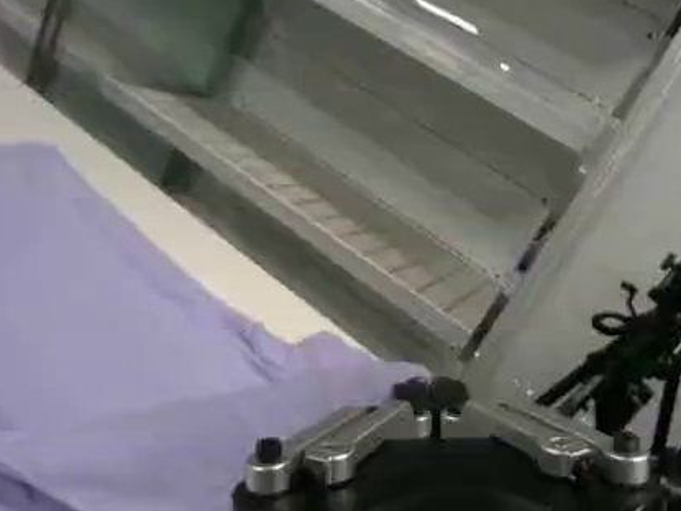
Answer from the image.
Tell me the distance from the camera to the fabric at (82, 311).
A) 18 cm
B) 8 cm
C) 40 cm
C) 40 cm
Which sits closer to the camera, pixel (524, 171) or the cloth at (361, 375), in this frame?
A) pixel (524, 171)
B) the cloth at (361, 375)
B) the cloth at (361, 375)
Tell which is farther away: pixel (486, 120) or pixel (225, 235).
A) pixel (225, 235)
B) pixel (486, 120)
A) pixel (225, 235)
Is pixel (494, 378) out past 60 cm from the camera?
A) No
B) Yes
B) Yes
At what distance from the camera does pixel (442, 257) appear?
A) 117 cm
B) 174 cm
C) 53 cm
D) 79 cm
A) 117 cm
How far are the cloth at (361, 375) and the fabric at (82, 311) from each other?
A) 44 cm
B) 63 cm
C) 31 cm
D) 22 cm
D) 22 cm
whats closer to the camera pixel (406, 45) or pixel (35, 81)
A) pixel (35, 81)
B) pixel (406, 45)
B) pixel (406, 45)
